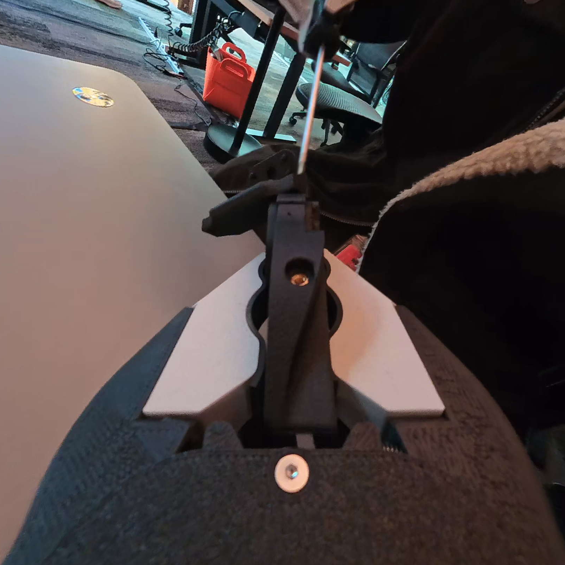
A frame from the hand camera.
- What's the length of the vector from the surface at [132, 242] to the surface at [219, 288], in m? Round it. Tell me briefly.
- distance from the surface at [132, 242] to the surface at [219, 288] is roughly 0.14 metres
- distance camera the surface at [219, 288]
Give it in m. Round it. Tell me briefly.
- From where the picture was taken, the surface at [219, 288] is about 0.10 metres away.
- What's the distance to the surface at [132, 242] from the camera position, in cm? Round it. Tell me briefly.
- The distance from the camera to the surface at [132, 242] is 21 centimetres.
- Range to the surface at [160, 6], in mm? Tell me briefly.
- Seen from the camera, the surface at [160, 6] lies at a depth of 2944 millimetres.
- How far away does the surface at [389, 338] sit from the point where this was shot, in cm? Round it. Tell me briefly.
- The depth of the surface at [389, 338] is 8 centimetres.
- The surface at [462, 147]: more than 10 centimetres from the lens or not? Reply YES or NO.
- YES
